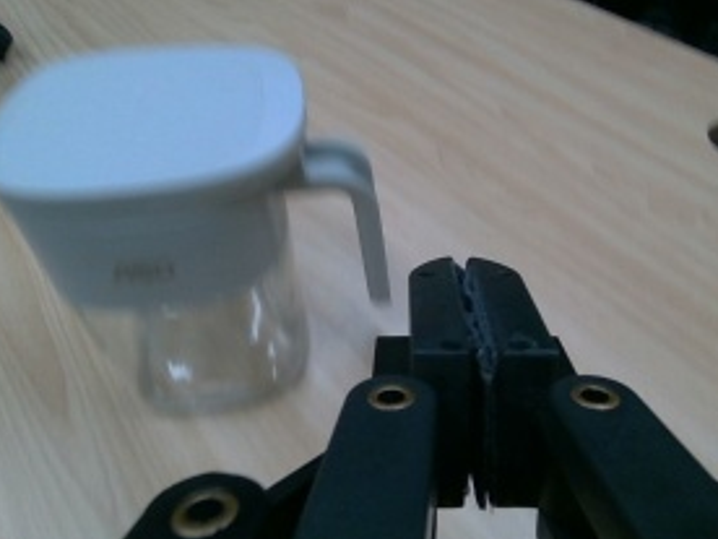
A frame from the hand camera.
What's the 3D distance the spot at (32, 522) to the wooden table at (667, 277)? [cm]
Answer:
Approximately 28.6 centimetres.
How distant is the spot at (167, 220) from the spot at (11, 305)? [cm]
Answer:
Approximately 16.5 centimetres.
What is the distance between the camera and the wooden table at (667, 277)? [cm]
Answer:
Approximately 26.8 centimetres.
Give me the range from the camera to the spot at (1, 480). [cm]
Answer:
Approximately 22.0 centimetres.
How far is the spot at (1, 480) away from the spot at (279, 113)? [cm]
Answer:
Approximately 17.1 centimetres.
How far away does the spot at (279, 113) sit from the point where this was shot? [cm]
Answer:
Approximately 17.3 centimetres.
Depth-wise, which is further back, the spot at (32, 522) or the spot at (11, 305)?
Answer:
The spot at (11, 305).
What depth does the camera see the spot at (149, 376) at? [cm]
Answer:
Approximately 23.4 centimetres.
